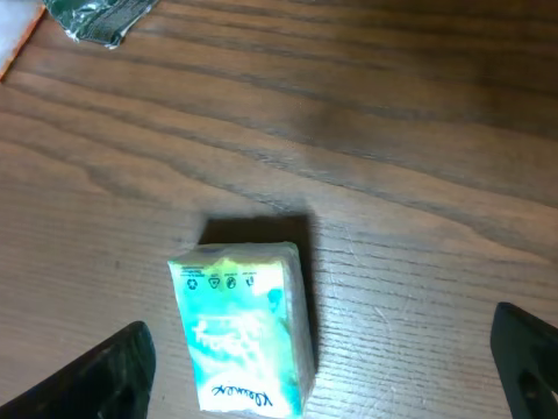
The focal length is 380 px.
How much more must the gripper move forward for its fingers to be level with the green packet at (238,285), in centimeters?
5.0 cm

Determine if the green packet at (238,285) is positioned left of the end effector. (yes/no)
yes

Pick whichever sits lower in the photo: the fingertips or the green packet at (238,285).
the fingertips

